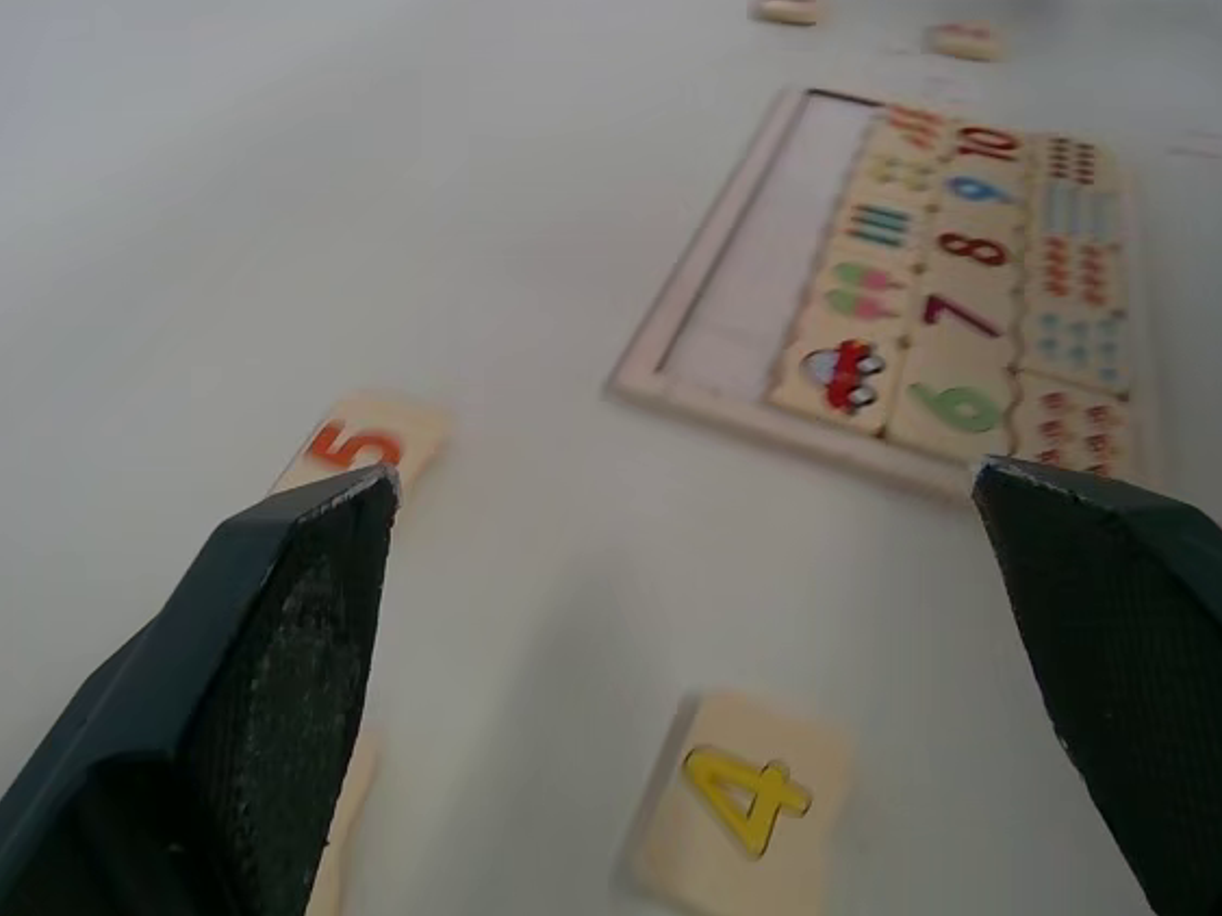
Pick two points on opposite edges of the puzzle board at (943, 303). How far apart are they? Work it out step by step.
Real span ≈ 12.9 cm
Endpoints: (687, 254), (1141, 341)
Span in pixels = √((1141 - 687)² + (341 - 254)²) = 462 px
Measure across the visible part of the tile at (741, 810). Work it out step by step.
Real span ≈ 3.1 cm
Endpoints: (646, 790), (831, 829)
Span in pixels = √((831 - 646)² + (829 - 790)²) = 189 px
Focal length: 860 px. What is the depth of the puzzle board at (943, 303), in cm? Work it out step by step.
Distance = focal length · real span / span in pixels = 860 · 12.9 / 462 = 24.0 cm
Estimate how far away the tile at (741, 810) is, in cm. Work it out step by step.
Distance = focal length · real span / span in pixels = 860 · 3.1 / 189 = 14.1 cm
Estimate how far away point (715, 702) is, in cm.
15.2
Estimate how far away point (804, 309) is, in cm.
23.4
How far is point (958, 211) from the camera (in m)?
0.273
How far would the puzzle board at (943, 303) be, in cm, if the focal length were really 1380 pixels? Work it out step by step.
Distance = focal length · real span / span in pixels = 1380 · 12.9 / 462 = 38.5 cm
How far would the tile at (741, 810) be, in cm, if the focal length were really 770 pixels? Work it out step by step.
Distance = focal length · real span / span in pixels = 770 · 3.1 / 189 = 12.6 cm
